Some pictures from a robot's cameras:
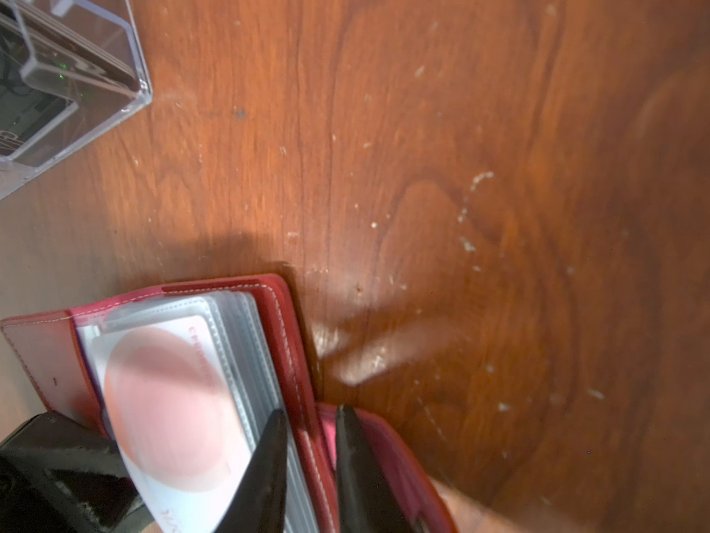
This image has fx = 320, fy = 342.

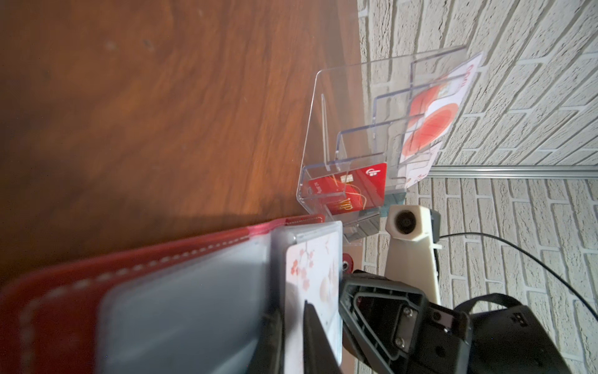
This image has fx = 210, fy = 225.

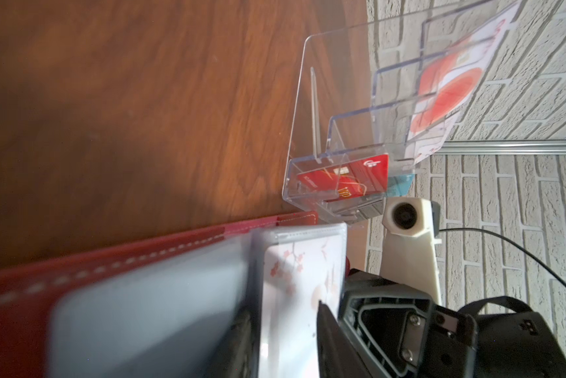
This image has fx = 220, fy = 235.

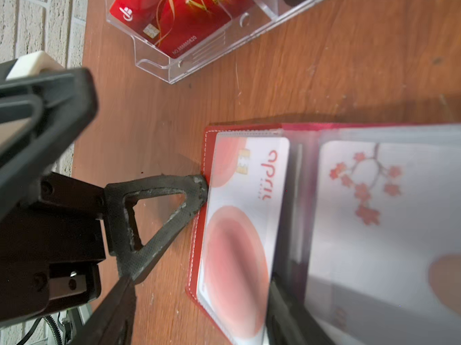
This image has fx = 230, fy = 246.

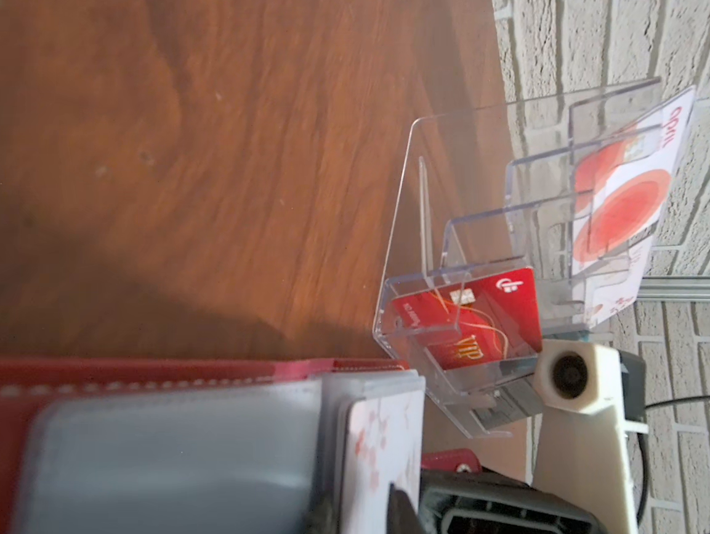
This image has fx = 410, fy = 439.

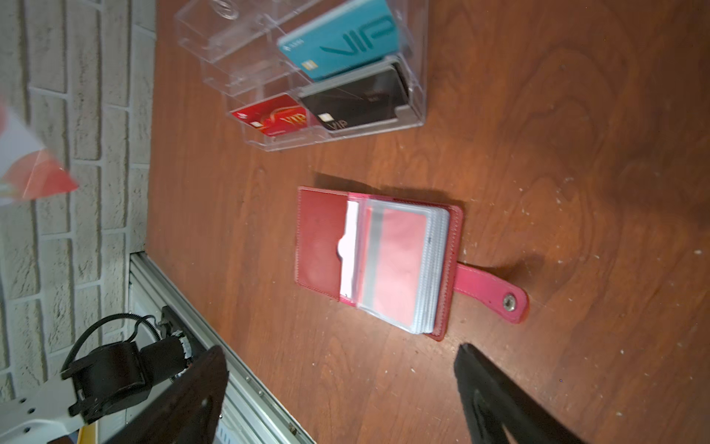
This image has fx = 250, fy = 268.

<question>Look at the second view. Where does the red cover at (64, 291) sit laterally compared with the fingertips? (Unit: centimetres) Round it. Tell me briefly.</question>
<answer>Looks like 4 centimetres left.</answer>
